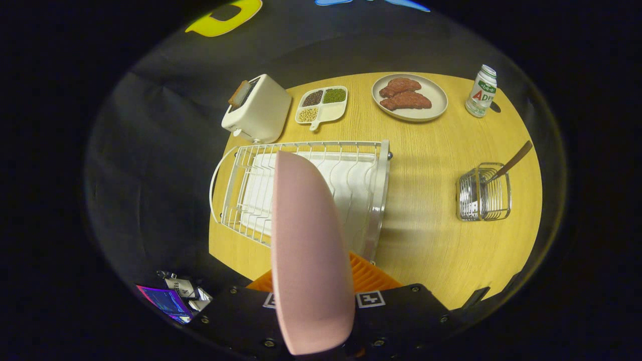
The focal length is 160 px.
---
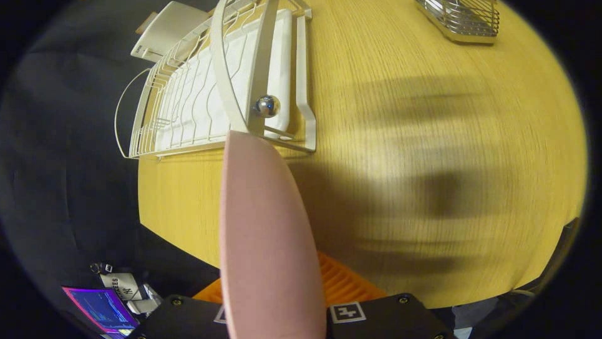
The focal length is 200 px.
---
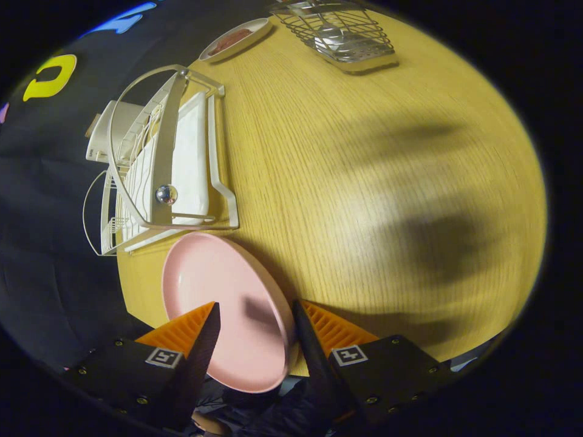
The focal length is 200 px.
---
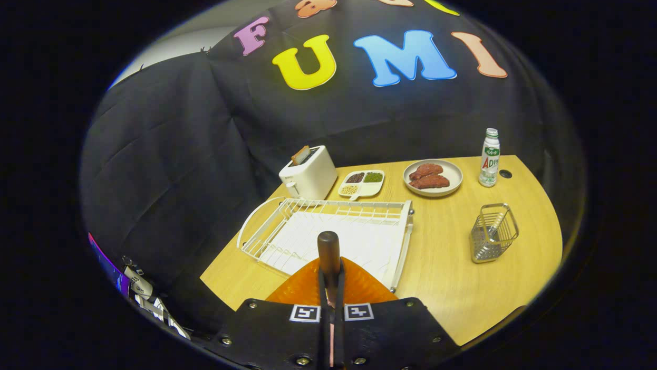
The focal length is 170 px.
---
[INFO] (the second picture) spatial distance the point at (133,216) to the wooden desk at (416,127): 1.048 metres
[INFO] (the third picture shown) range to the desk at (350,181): 0.135 metres
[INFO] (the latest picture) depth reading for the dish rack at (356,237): 0.401 metres
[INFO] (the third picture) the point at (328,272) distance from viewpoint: 0.135 metres
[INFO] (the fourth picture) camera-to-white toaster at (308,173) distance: 0.534 metres
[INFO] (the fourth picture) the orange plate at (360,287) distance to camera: 0.092 metres
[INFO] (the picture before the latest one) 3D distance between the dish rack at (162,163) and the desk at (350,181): 0.148 metres
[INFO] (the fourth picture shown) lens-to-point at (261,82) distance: 0.670 metres
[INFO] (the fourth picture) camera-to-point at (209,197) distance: 0.782 metres
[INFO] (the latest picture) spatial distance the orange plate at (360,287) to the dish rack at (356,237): 0.321 metres
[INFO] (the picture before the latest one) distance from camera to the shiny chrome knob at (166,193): 0.123 metres
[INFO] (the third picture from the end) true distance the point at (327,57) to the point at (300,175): 0.156 metres
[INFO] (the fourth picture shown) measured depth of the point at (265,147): 0.904 metres
